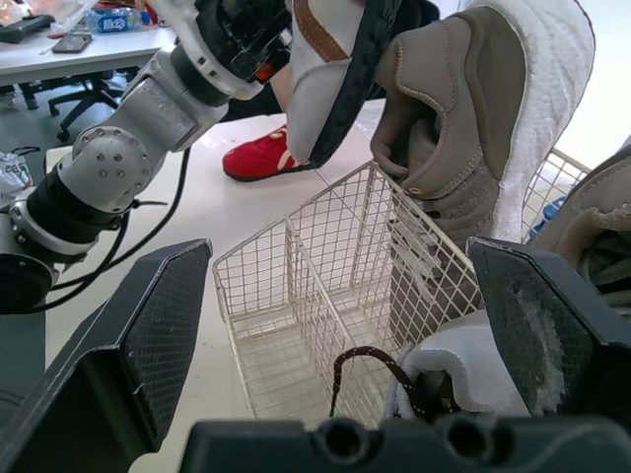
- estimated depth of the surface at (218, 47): 23.0 cm
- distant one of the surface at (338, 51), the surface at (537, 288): The surface at (338, 51)
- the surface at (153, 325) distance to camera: 6.8 cm
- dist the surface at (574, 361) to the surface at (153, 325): 7.2 cm
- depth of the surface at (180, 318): 8.1 cm
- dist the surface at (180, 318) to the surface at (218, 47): 19.9 cm
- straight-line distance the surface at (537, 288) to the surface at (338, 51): 16.6 cm
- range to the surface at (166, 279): 7.3 cm
